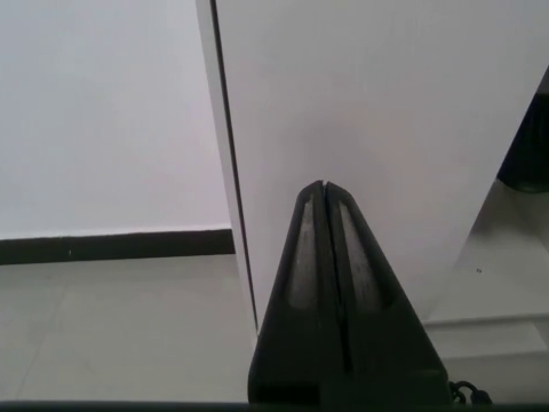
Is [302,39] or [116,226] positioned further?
[116,226]

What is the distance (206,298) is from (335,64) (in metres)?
0.520

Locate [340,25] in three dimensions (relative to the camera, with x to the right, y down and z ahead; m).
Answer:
(0.040, -0.107, 0.223)

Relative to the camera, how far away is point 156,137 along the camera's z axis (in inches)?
22.45

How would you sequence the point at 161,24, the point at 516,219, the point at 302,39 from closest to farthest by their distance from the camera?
the point at 302,39
the point at 161,24
the point at 516,219

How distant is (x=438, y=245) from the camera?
14.48 inches

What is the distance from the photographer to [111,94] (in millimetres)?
525

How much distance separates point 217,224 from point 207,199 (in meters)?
0.059

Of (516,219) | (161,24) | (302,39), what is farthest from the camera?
(516,219)

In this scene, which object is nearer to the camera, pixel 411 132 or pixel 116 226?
pixel 411 132

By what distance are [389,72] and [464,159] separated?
0.107 m

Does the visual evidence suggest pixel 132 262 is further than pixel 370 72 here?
Yes

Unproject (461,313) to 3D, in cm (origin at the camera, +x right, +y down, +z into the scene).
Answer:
(24.9, 14.2, 48.5)

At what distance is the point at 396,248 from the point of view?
364 millimetres

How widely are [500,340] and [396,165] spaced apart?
45.0 cm

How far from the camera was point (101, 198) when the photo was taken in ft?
2.114

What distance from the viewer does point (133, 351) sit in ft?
1.986

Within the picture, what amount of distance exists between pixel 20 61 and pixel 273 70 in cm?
42.4

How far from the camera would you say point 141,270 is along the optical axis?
714 millimetres

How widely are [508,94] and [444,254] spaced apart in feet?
0.577

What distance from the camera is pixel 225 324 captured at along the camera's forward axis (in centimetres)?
63.0

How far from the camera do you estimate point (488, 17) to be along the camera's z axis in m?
0.225

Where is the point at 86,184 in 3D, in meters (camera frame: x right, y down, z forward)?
(-0.302, -0.034, 0.624)
